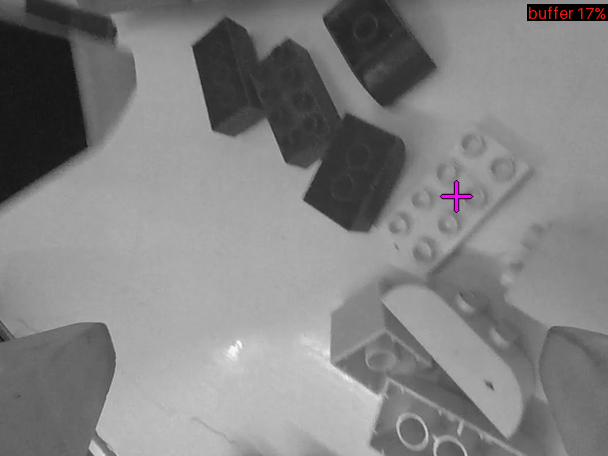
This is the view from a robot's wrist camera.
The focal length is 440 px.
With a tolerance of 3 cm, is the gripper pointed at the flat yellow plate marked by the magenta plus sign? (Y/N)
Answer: N
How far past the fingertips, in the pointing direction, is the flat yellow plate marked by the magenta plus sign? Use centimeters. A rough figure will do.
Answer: about 10 cm
